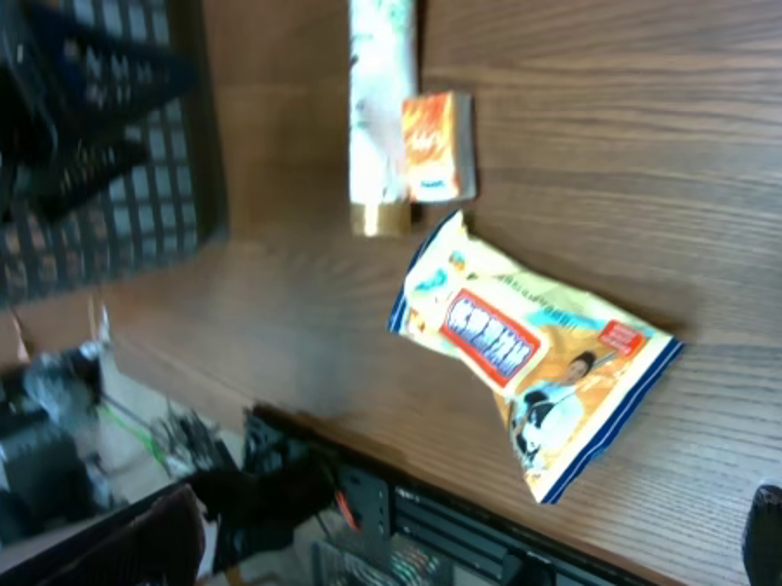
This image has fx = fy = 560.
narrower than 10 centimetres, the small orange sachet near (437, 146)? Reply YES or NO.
YES
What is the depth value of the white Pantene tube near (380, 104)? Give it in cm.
roughly 41.8 centimetres
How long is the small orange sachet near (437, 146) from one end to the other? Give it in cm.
roughly 7.8 centimetres
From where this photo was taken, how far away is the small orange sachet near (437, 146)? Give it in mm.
roughly 404 millimetres
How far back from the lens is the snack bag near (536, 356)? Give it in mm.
roughly 369 millimetres
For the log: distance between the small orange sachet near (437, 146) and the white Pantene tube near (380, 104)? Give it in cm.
roughly 5.8 centimetres
